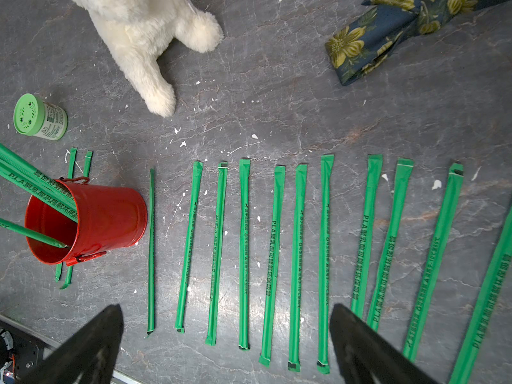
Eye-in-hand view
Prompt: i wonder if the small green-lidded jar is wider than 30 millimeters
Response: Yep.

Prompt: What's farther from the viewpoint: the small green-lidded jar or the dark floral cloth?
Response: The small green-lidded jar.

